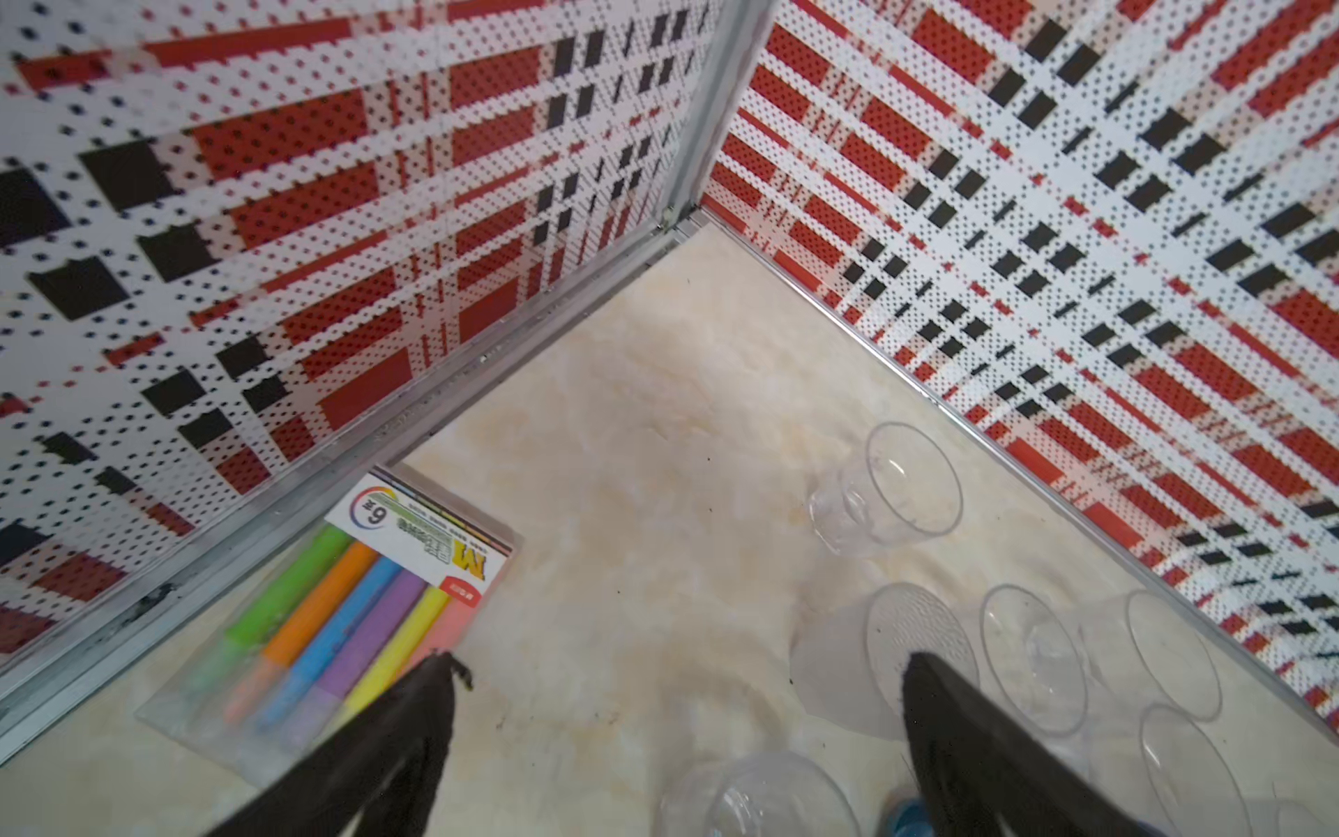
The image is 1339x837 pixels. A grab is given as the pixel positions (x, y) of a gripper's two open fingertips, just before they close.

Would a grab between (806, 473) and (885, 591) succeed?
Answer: No

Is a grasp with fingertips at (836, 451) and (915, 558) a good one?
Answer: Yes

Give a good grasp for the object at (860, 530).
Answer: [[836, 453], [918, 555]]

